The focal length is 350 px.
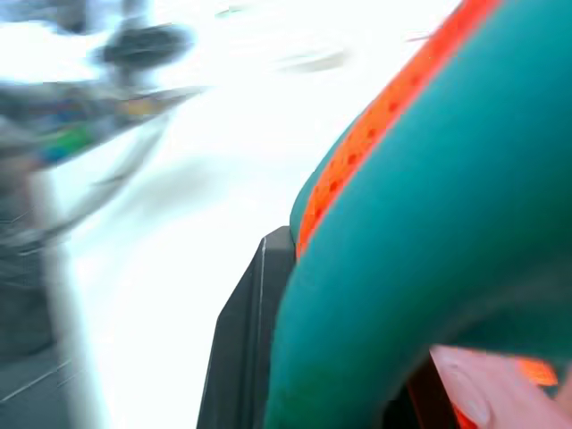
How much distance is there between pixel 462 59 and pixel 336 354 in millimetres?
46

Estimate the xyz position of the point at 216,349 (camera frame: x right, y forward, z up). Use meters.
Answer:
(-0.012, 0.063, -0.024)

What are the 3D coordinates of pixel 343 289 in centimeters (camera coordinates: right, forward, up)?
(0.9, 5.2, -1.1)

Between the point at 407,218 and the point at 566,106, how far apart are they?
2.2cm

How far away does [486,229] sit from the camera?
0.05 m

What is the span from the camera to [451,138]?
0.05 meters

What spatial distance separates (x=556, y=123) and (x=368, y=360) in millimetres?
39

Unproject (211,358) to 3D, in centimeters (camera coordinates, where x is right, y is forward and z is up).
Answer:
(-1.2, 6.2, -2.6)

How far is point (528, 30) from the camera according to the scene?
43 mm

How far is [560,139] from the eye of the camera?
4.1 centimetres

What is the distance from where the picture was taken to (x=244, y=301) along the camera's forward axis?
0.222ft

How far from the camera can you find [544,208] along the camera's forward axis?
0.04 m

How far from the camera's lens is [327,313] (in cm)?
5.3

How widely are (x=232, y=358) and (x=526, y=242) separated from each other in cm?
4.8

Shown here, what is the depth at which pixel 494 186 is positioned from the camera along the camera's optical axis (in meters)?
0.04

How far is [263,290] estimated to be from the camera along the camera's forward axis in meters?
0.07

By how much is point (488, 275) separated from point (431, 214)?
0.043ft
